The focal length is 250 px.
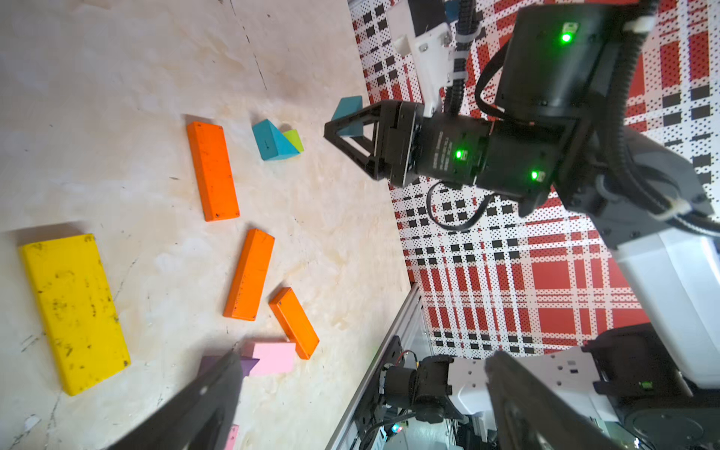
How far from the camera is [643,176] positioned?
0.538 ft

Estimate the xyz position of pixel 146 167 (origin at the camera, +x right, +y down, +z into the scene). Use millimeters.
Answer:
(-179, -43, 208)

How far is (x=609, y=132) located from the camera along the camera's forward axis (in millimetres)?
157

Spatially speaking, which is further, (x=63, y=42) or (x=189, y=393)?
(x=63, y=42)

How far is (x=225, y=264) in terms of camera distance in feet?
0.84

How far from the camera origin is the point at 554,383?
319mm

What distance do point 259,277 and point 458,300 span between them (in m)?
0.59

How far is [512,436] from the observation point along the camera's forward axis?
80mm

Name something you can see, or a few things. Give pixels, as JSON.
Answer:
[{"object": "dark teal triangle", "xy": [348, 109]}]

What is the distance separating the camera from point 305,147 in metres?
0.39

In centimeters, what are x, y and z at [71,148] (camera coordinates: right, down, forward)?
(-20.0, -4.7, 17.2)

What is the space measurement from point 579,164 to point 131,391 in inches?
14.15

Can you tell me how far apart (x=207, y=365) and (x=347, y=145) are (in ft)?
0.75

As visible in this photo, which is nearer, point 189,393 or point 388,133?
point 189,393

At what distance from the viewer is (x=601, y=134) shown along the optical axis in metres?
0.16

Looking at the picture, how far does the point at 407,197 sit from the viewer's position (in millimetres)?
683

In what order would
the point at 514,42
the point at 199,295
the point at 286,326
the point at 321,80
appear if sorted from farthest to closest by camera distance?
the point at 321,80, the point at 286,326, the point at 199,295, the point at 514,42

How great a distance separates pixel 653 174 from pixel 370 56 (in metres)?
0.62
